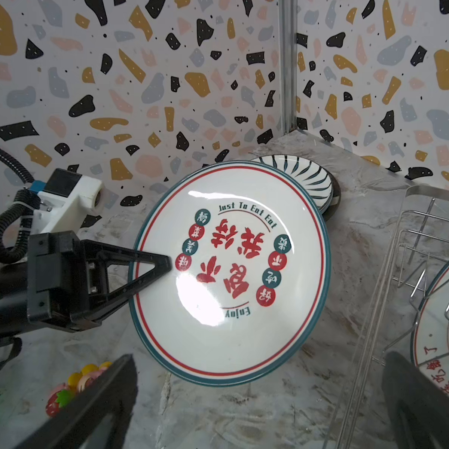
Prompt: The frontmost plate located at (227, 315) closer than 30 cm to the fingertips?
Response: yes

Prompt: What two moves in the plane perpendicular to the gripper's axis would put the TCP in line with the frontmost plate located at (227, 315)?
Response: 2.9 cm left, 9.2 cm down

